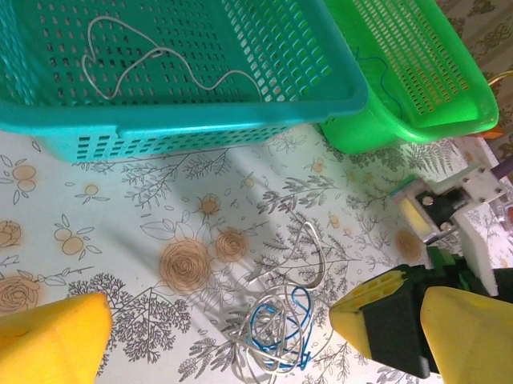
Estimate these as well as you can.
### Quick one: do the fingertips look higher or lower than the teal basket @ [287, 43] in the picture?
lower

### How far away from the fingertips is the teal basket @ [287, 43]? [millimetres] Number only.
271

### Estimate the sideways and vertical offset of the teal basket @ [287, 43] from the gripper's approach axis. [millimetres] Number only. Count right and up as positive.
[24, 71]

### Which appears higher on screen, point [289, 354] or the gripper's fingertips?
the gripper's fingertips

